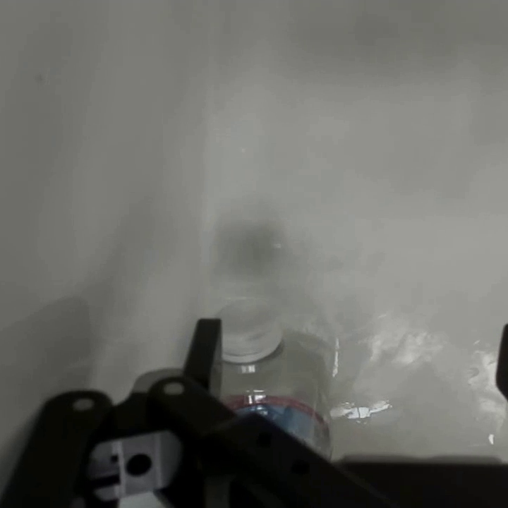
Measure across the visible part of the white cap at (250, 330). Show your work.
Real size ≈ 2.8 cm
Edges: (246, 298), (254, 361)
Size in pixels = √((254 - 246)² + (361 - 298)²) = 64 px
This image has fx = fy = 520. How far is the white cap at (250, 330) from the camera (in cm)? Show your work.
Depth = focal length × real size / size in pixels = 520 × 2.8 / 64 = 22.8 cm
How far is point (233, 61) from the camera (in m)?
0.19
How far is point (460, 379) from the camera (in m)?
0.23
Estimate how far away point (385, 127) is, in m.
0.20
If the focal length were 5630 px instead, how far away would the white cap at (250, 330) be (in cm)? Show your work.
Depth = focal length × real size / size in pixels = 5630 × 2.8 / 64 = 246.3 cm
